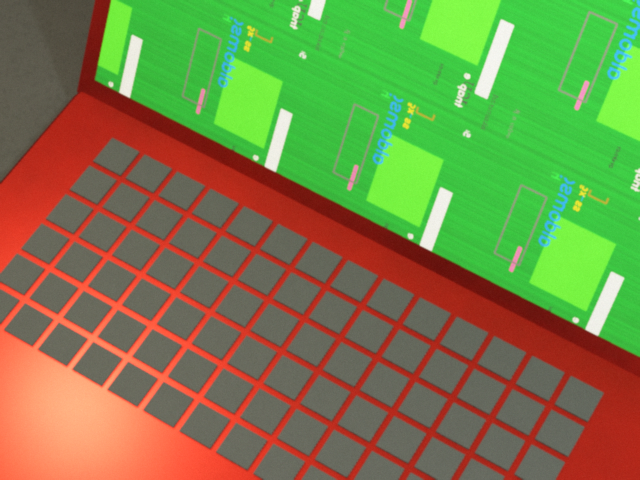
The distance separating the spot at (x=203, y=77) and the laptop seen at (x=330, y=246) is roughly ten centimetres.
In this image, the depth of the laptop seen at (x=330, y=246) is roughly sixty-nine centimetres.
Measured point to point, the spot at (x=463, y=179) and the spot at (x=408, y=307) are six centimetres apart.
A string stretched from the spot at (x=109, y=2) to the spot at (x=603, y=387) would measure twenty-nine centimetres.
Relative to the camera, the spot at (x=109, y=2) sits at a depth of seventy-one centimetres.
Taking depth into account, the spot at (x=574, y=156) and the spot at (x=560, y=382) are ten centimetres apart.
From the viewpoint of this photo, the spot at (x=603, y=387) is sixty-five centimetres away.
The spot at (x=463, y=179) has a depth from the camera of sixty-five centimetres.
